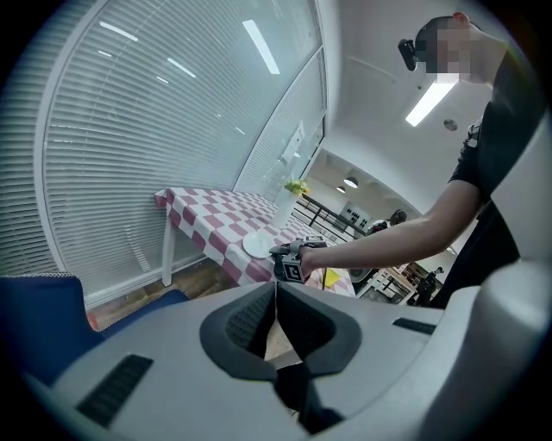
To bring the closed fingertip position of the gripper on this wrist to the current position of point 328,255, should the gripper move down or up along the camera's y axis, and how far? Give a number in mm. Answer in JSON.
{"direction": "down", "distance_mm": 35}

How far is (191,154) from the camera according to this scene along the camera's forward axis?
575mm

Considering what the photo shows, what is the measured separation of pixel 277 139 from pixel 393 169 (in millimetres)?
2798

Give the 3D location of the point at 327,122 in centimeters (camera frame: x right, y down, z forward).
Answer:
(95.6, -185.0, 208.2)

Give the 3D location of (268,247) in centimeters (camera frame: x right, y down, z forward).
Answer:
(-3.7, 12.2, 52.5)

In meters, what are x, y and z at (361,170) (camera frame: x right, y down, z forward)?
(1.904, -1.075, 2.546)

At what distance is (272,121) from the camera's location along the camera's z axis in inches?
37.46

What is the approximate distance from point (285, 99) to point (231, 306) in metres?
1.352

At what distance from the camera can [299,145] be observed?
1.722 m

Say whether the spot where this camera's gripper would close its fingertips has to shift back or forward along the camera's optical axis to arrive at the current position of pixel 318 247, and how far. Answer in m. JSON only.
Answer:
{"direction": "forward", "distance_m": 0.244}

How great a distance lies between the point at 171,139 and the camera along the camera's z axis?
1.435 ft

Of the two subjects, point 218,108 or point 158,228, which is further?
point 158,228

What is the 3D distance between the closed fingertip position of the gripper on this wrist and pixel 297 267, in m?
0.224

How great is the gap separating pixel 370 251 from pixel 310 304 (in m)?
0.236

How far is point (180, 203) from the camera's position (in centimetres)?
49.6

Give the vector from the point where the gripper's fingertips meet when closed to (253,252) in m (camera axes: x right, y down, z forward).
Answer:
(-0.096, 0.071, 0.342)

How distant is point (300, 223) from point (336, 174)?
141.72 inches

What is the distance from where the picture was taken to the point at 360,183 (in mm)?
3716

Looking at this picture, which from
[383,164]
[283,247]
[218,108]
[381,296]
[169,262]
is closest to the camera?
[283,247]

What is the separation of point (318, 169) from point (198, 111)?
4327 millimetres

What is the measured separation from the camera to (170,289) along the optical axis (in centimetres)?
77.0

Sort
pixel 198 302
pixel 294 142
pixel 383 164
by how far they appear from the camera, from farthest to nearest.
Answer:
pixel 383 164 → pixel 294 142 → pixel 198 302

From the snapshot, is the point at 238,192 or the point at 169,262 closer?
the point at 169,262

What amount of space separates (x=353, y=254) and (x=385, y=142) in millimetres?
3461

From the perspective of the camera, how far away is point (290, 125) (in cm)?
120.9

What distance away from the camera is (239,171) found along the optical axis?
3.309ft

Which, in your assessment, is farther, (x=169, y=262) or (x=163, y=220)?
(x=169, y=262)
